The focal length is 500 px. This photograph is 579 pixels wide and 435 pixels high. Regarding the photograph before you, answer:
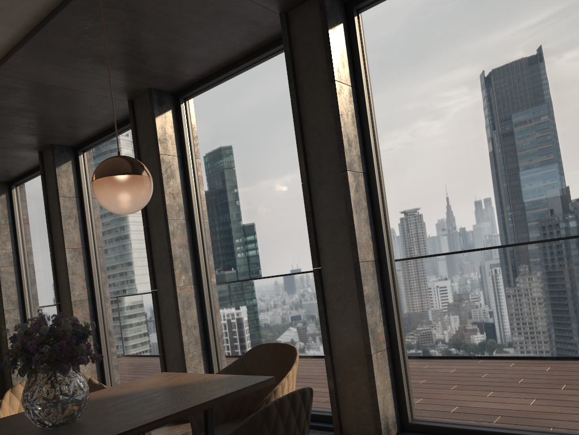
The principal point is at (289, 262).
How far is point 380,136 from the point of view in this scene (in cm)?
341

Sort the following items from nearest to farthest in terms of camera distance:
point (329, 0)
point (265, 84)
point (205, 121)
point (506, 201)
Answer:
point (506, 201)
point (329, 0)
point (265, 84)
point (205, 121)

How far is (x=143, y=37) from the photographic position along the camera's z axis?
11.8ft

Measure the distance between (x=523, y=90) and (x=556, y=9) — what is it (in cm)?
43

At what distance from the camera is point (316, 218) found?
346 cm

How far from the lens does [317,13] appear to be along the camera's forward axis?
3346 mm

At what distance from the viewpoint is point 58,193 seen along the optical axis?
569 cm

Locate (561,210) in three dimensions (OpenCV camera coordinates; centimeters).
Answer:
(149, -29, 274)

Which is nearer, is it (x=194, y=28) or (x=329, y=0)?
(x=329, y=0)

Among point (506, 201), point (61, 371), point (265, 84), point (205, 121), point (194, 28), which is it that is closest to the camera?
point (61, 371)

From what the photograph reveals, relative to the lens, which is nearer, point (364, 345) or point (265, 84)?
point (364, 345)

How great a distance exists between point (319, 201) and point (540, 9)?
1674 millimetres

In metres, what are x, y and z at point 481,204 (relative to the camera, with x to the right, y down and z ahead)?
(1.16, -0.36, 3.01)

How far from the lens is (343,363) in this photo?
3.40m

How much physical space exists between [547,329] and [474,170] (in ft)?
3.34

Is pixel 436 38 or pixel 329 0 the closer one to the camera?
pixel 436 38

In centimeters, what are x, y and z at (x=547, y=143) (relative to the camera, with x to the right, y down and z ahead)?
(143, -66, 276)

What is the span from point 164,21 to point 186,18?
0.49 feet

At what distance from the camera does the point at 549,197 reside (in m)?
2.78

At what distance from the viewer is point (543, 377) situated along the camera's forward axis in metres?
2.86

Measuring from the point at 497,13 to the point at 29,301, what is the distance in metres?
6.68

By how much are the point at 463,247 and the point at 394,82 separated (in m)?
1.19

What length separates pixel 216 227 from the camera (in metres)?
4.50
